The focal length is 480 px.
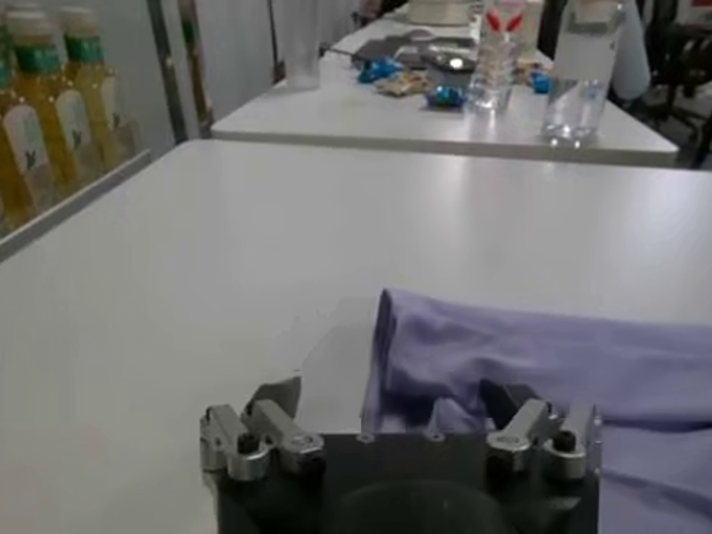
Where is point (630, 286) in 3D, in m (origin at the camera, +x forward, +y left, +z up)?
(0.319, -0.185, -0.013)

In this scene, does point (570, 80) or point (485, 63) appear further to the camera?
point (485, 63)

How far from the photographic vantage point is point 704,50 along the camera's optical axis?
9.183 ft

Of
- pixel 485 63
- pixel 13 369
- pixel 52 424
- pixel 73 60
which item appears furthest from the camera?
pixel 485 63

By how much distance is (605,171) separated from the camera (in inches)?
19.66

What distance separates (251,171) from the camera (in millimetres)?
496

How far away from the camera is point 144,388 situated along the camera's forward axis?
0.241m

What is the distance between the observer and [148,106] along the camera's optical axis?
67.76 inches

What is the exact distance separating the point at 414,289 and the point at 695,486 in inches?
7.04

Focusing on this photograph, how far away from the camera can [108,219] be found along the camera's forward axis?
1.305ft

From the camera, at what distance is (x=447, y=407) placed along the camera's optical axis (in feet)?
0.812

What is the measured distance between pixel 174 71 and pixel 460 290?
6.114 ft

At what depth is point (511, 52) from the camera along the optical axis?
0.690 metres

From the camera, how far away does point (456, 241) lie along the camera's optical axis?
1.222 feet

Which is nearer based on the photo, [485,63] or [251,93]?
[485,63]

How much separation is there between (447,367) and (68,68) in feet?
1.985

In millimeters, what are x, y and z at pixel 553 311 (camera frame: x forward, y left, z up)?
(296, -123, -28)

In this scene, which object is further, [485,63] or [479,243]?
[485,63]

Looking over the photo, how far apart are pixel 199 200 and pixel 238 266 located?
126mm

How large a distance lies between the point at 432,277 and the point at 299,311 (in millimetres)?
96

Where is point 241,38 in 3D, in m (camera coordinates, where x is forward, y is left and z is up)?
(2.397, 0.570, 1.137)

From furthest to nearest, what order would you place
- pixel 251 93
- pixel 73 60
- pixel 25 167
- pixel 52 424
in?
1. pixel 251 93
2. pixel 73 60
3. pixel 25 167
4. pixel 52 424

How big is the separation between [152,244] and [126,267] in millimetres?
34
